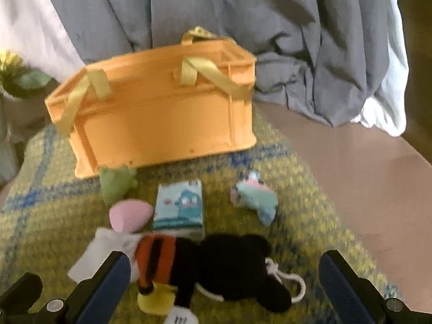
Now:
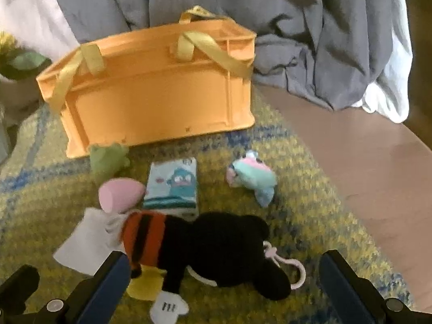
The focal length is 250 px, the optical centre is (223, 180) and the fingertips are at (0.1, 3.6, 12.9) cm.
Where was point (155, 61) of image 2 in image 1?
[160, 86]
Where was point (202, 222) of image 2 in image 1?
[209, 241]
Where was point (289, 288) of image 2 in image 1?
[290, 302]
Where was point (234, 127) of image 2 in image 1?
[237, 147]
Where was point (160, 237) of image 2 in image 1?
[172, 257]
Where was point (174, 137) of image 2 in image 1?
[179, 158]
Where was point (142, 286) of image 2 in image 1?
[155, 301]
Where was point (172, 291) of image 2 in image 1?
[183, 306]
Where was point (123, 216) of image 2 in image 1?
[136, 237]
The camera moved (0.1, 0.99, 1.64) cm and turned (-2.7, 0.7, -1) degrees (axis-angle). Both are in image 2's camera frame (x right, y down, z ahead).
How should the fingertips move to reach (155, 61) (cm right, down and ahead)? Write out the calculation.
Match in image 1: (160, 86)
Lens distortion: too large to triangulate
Estimated depth ≈ 26.3 cm
Right of the camera ≈ -8.0 cm
Down from the camera ≈ -14.0 cm
From the fingertips = (right, down, depth) − fingertips = (-8.0, -14.0, 26.3) − (0.1, 3.6, 12.9) = (-8.1, -17.6, 13.4) cm
Between the fingers? no
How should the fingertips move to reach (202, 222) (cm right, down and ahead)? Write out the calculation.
Match in image 1: (209, 241)
Lens distortion: small
Corrected for the turn = (209, 241) rotated by (2.7, -0.7, 1) degrees = (205, 228)
Parallax in y = 228 − 222 = 6 px, too small to triangulate
Estimated depth ≈ 17.9 cm
Right of the camera = (x − centre x) × depth / focal length = (202 − 223) × 17.9 / 250 = -1.5 cm
Down from the camera = (y − centre y) × depth / focal length = (222 − 180) × 17.9 / 250 = 3.0 cm
From the fingertips = (right, down, depth) − fingertips = (-1.5, 3.0, 17.9) − (0.1, 3.6, 12.9) = (-1.6, -0.6, 5.0) cm
Between the fingers? no
